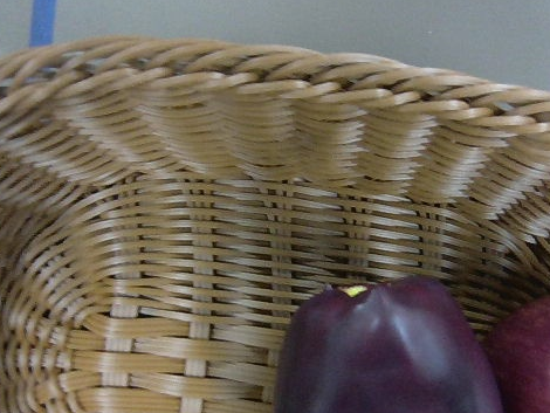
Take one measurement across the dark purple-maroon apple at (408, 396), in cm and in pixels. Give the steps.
Actual size ≈ 7.2 cm
Edges: (275, 396), (497, 396)
Size in pixels = 497 - 275 = 222 px
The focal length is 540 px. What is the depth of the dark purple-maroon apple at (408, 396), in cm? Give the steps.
Depth = focal length · actual size / size in pixels = 540 · 7.2 / 222 = 17.5 cm
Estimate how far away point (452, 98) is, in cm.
17.1
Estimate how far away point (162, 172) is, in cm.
22.1
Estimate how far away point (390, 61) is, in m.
0.17
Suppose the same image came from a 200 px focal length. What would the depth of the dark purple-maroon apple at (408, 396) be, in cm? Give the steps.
Depth = focal length · actual size / size in pixels = 200 · 7.2 / 222 = 6.5 cm
